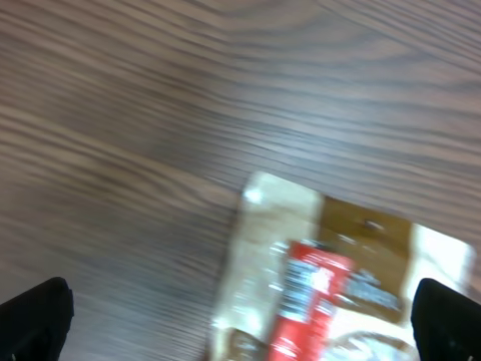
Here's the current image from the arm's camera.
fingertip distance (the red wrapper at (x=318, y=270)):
97 millimetres
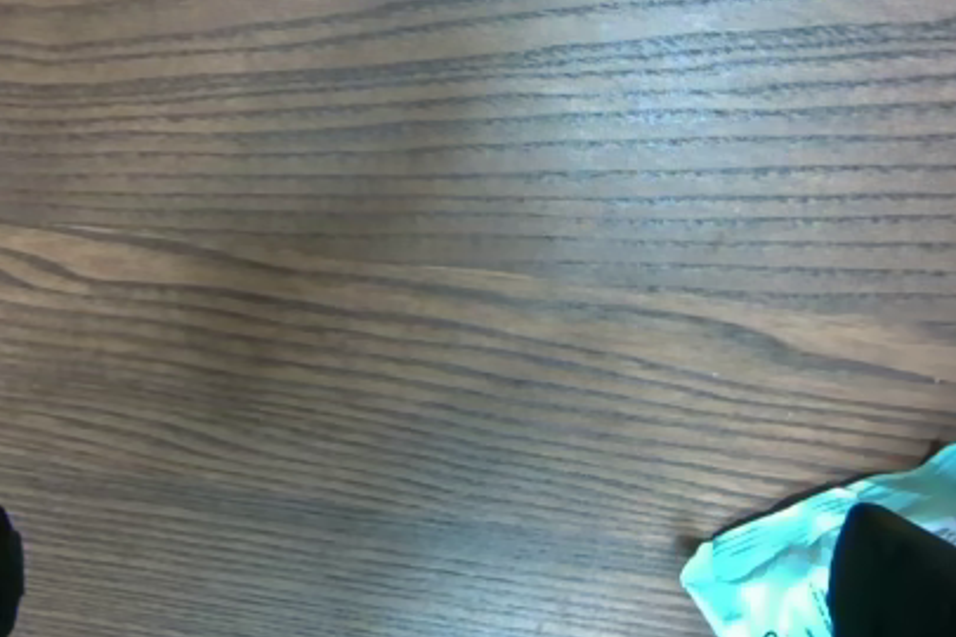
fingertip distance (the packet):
153 millimetres
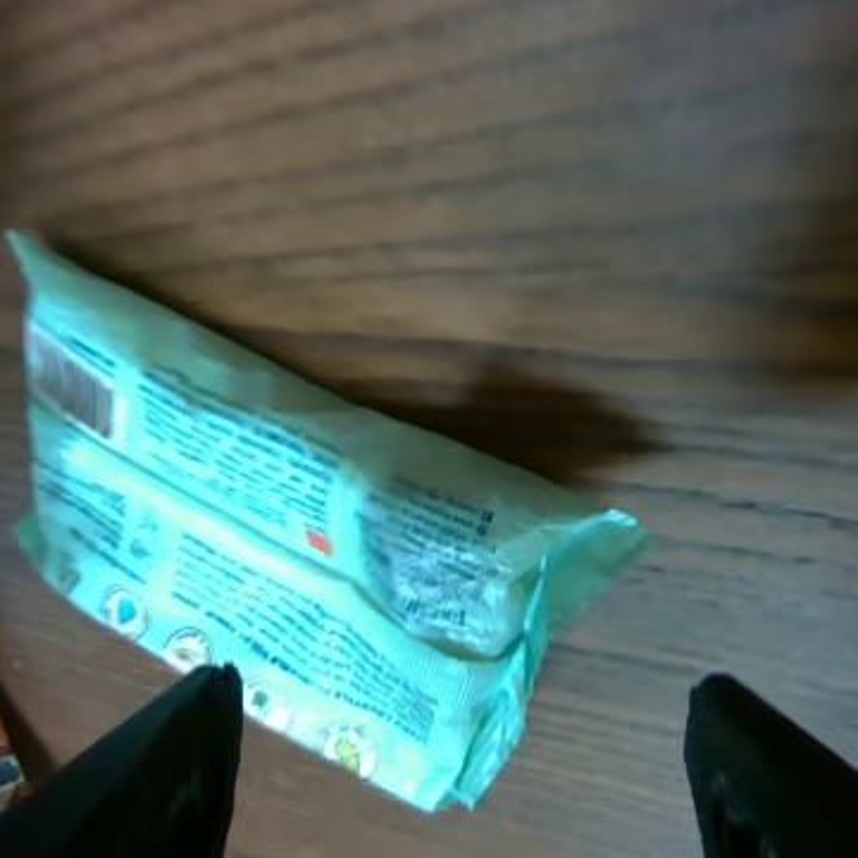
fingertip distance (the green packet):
56 millimetres
